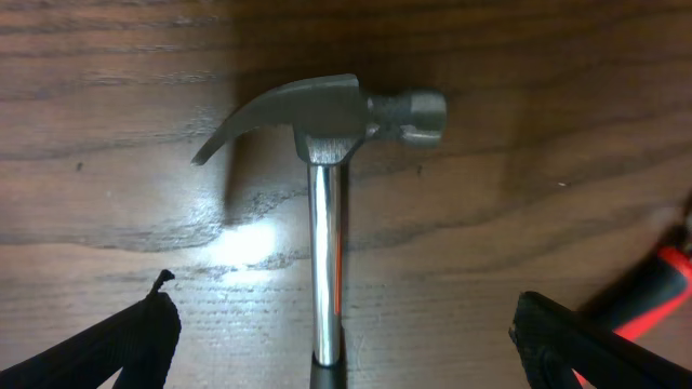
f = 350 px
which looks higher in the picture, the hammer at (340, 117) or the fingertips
The hammer at (340, 117).

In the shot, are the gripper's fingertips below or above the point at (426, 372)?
Above.

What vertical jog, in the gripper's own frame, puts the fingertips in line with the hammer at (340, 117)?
Up 5.2 cm.

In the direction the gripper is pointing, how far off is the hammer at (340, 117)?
1.7 cm.

